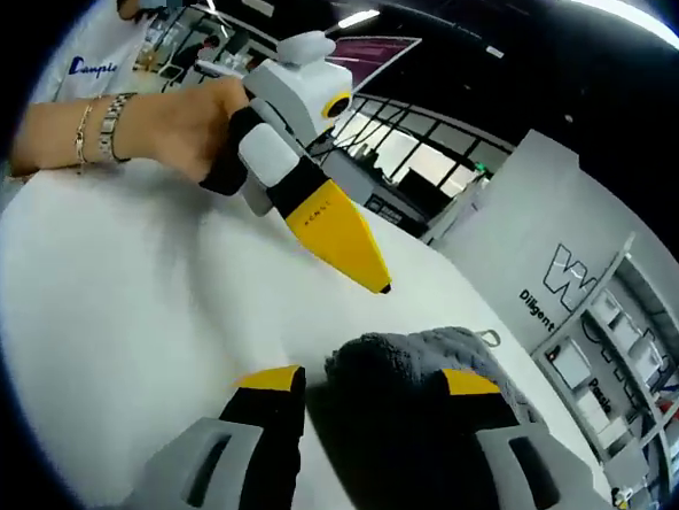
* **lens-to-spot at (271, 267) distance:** 0.2 metres.
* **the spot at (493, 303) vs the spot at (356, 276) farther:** The spot at (493, 303).
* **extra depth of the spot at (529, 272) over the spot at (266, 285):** 1.8 metres.
